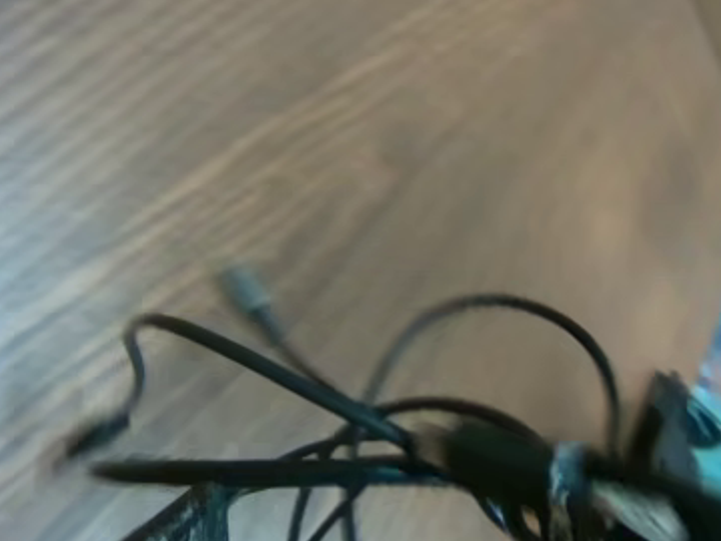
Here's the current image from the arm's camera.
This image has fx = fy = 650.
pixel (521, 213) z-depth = 0.471 meters
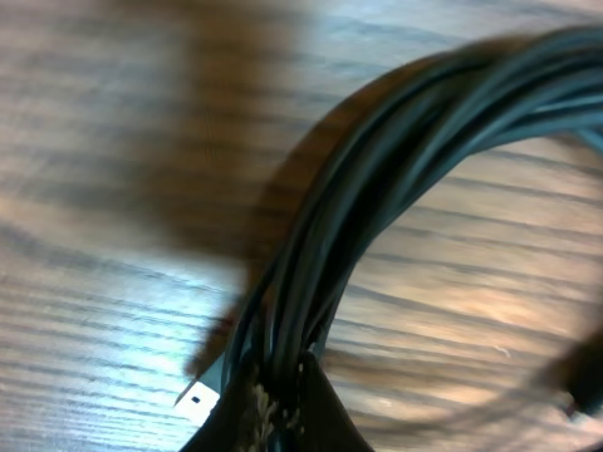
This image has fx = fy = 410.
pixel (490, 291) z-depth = 0.115 meters
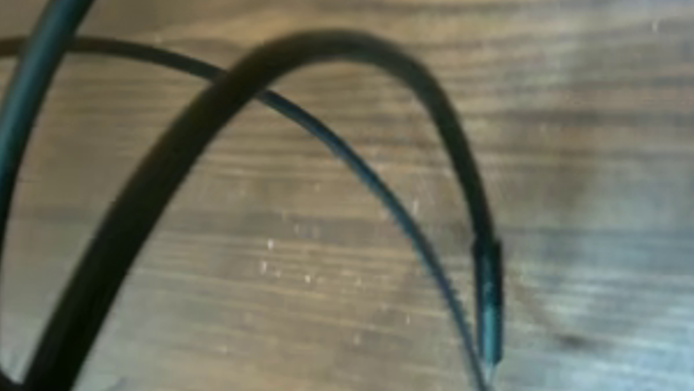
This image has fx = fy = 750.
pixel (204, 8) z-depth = 0.262 meters
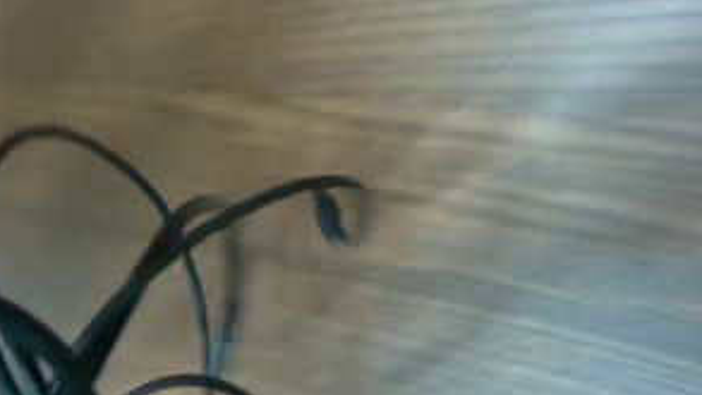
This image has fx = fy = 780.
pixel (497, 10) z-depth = 0.316 meters
